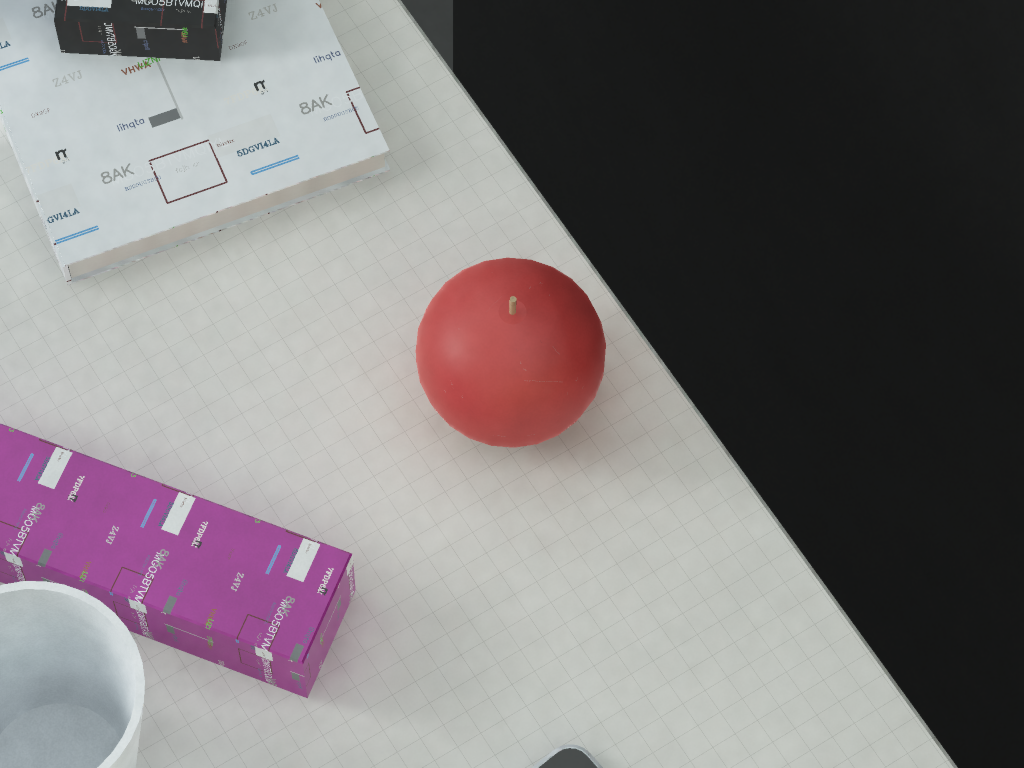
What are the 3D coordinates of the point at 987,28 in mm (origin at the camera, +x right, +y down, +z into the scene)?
(212, -158, 1243)

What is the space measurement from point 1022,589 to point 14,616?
27.89 inches

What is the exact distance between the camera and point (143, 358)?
1.108 metres

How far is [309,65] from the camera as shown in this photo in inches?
45.27

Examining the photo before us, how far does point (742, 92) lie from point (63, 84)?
0.497 meters

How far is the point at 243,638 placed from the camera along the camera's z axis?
1016 millimetres

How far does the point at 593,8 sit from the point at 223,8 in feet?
1.805

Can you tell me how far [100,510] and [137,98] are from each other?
0.194 meters

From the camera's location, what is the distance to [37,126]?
3.722ft

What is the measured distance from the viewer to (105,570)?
1.027m

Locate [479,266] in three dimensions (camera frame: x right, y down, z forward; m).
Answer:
(-0.012, -0.045, 1.065)

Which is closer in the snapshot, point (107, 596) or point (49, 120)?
point (107, 596)

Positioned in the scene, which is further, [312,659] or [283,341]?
[283,341]

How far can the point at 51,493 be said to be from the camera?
1040mm

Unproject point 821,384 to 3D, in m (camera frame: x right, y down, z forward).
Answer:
(0.182, 0.000, 1.643)

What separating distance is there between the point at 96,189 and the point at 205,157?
4.6 centimetres

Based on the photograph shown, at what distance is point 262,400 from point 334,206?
92mm

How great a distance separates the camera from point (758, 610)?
41.97 inches

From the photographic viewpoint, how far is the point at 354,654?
1055mm

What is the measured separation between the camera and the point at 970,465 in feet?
4.938
